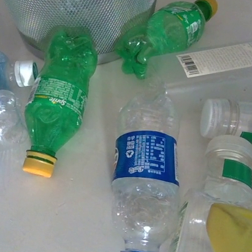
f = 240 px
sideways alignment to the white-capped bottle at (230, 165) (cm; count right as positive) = 11.3
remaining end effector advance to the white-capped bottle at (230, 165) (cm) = 9.6
